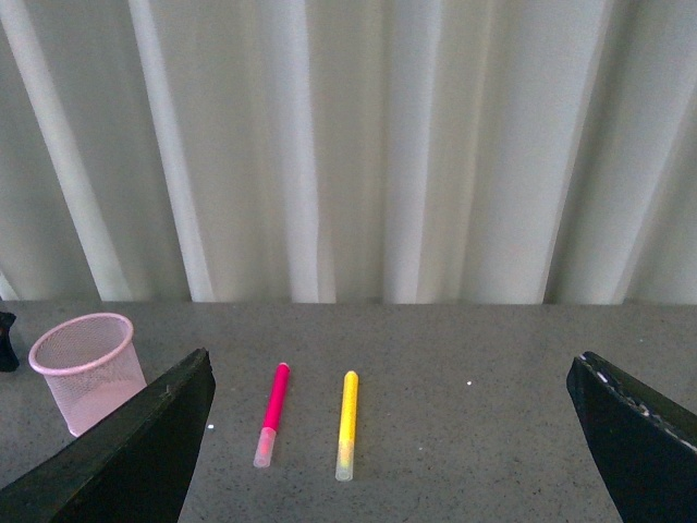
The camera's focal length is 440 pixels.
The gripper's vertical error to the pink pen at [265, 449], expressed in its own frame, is 0.29 m down.
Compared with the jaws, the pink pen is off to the left.
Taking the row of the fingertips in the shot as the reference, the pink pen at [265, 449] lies below it.
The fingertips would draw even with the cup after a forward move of 0.21 m.
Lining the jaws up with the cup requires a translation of 0.25 m to the left and 0.22 m down.
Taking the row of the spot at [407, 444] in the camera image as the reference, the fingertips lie above it.
